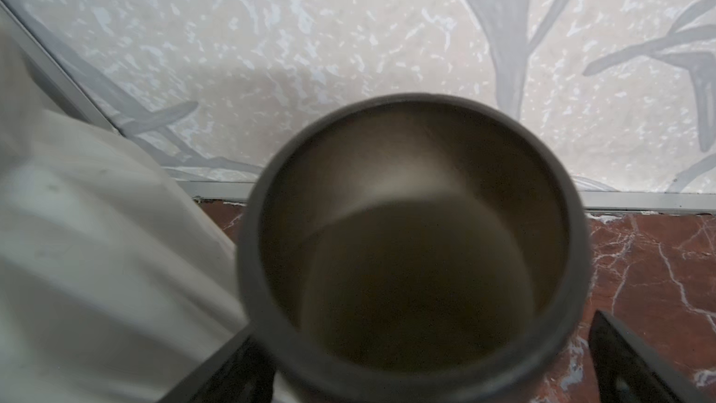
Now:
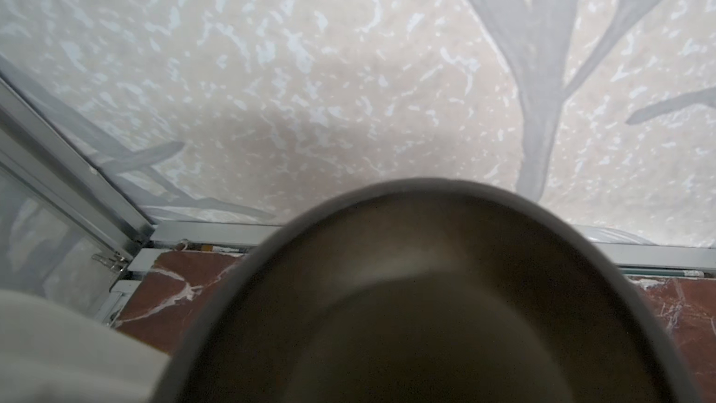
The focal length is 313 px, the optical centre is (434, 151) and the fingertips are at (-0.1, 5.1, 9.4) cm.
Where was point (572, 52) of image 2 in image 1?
[532, 10]
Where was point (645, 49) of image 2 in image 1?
[592, 6]
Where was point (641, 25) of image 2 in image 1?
out of view
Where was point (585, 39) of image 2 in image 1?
out of view
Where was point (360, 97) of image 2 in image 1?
[354, 55]
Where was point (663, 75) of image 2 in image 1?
[609, 29]
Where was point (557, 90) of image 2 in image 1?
[522, 45]
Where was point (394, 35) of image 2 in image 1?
out of view
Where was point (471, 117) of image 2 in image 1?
[451, 72]
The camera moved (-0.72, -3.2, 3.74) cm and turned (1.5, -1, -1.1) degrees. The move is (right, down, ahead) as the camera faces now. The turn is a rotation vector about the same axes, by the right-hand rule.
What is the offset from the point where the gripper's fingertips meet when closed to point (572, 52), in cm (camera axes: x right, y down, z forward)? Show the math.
In image 1: (532, 10)
Lens distortion: small
Without the rotation = (532, 10) rotated by (-1.5, 1, 1.1) degrees = (539, 21)
Parallax in x = 539 − 572 = -33 px
Pixels from centre = 539 − 434 = 105 px
Depth = (focal length × move right − pixels from centre × move ahead) / parallax = (313 × (-0.72) − 105 × 3.74) / (-33) = (-225.36 − 392.7) / (-33) = -618.06 / (-33) = 18.7 cm
Right of the camera ≈ 8.3 cm
Down from the camera ≈ -5.5 cm
Offset = (right, down, depth) − fingertips = (8.3, -5.5, 18.7) − (-0.1, 5.1, 9.4) = (8.4, -10.6, 9.3) cm
Between the fingers? no
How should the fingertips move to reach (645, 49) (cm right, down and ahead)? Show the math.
In image 1: (592, 6)
Lens distortion: small
Without the rotation = (592, 6) rotated by (-1.5, 1, 1.1) degrees = (600, 18)
Parallax in x = 600 − 645 = -45 px
Pixels from centre = 600 − 434 = 166 px
Depth = (focal length × move right − pixels from centre × move ahead) / parallax = (313 × (-0.72) − 166 × 3.74) / (-45) = (-225.36 − 620.84) / (-45) = -846.2 / (-45) = 18.8 cm
Right of the camera ≈ 12.7 cm
Down from the camera ≈ -5.7 cm
Offset = (right, down, depth) − fingertips = (12.7, -5.7, 18.8) − (-0.1, 5.1, 9.4) = (12.8, -10.8, 9.4) cm
Between the fingers? no
